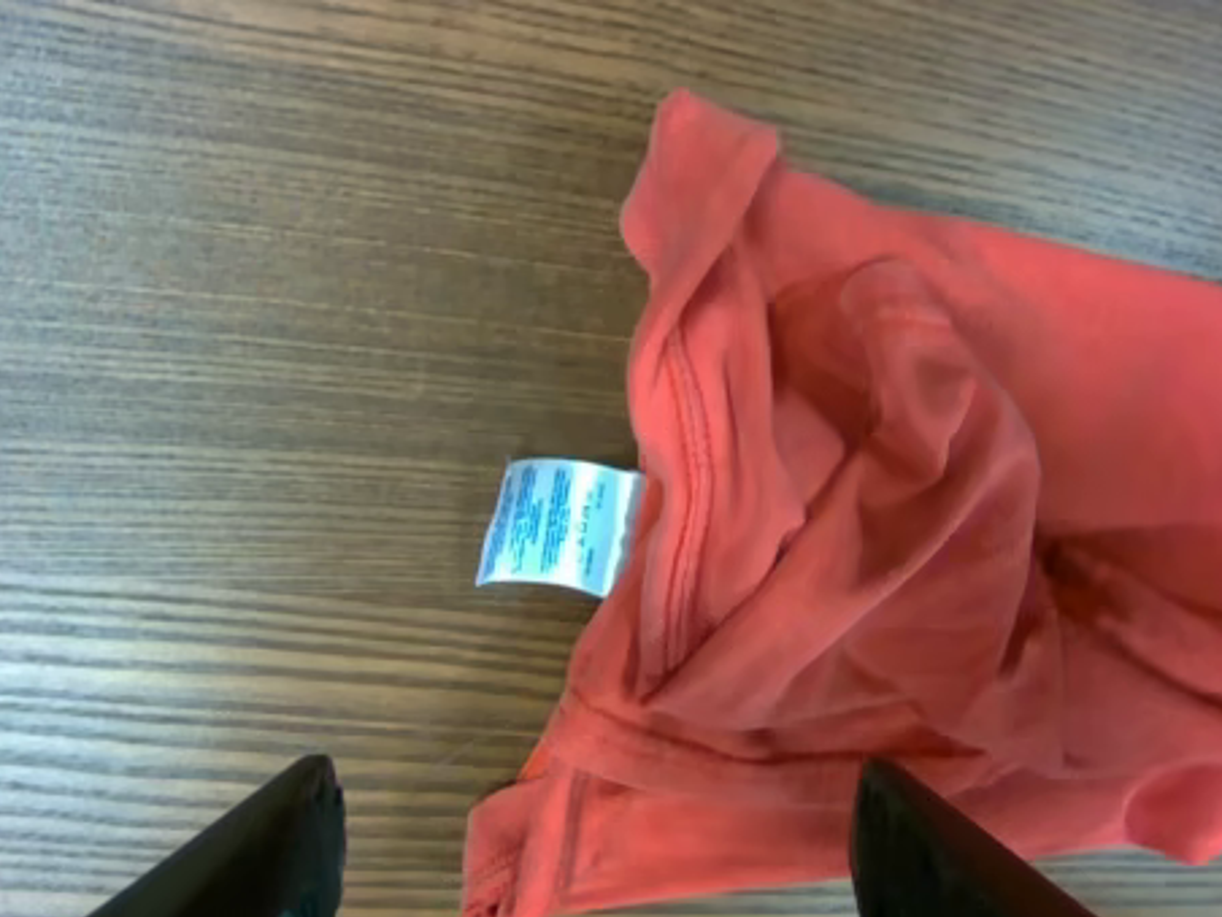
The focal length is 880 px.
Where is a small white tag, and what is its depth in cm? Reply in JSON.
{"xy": [569, 499], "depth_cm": 21.9}
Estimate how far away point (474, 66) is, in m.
0.19
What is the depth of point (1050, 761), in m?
0.24
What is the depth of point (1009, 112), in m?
0.22
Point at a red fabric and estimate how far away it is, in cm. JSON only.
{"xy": [1069, 431], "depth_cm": 23.7}
